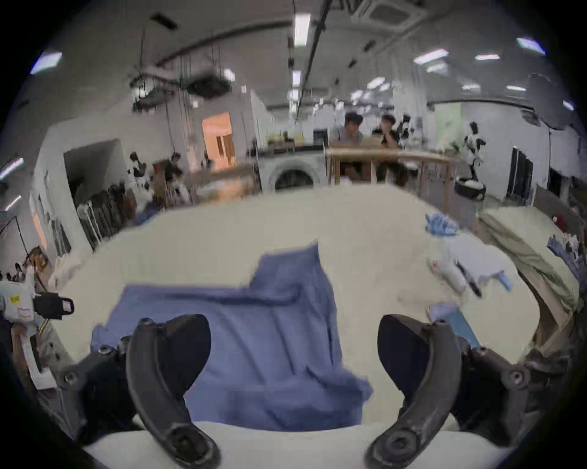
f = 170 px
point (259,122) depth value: 6.03 m
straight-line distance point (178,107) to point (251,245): 6.79 m
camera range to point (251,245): 0.55 m
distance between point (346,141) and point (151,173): 5.55 m
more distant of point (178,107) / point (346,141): point (178,107)
